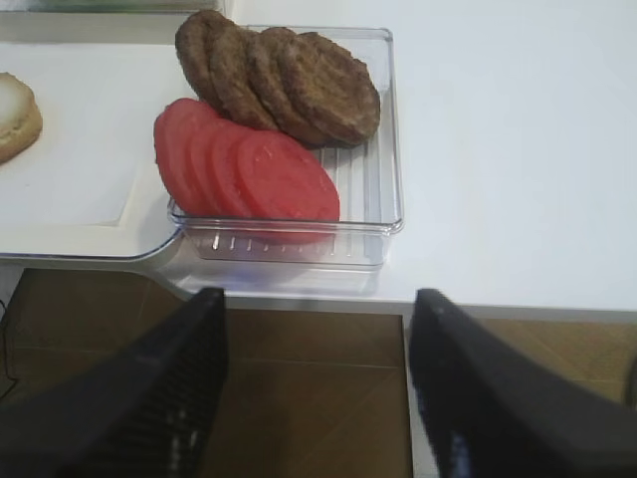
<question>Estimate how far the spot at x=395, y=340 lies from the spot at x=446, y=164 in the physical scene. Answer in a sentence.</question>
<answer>That's roughly 858 millimetres.</answer>
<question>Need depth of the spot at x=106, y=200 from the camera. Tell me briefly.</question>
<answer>Approximately 336 millimetres.</answer>
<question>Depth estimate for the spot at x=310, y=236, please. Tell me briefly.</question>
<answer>Looks like 283 millimetres.</answer>
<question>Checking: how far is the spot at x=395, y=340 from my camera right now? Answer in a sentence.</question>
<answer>I'd estimate 1151 millimetres.</answer>
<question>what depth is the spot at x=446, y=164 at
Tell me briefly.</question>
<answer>Looks like 358 millimetres.</answer>
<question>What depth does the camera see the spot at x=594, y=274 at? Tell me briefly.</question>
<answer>Depth: 306 millimetres.</answer>
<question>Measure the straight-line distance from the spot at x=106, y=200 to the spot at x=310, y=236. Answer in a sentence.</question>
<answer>I'd say 152 millimetres.</answer>
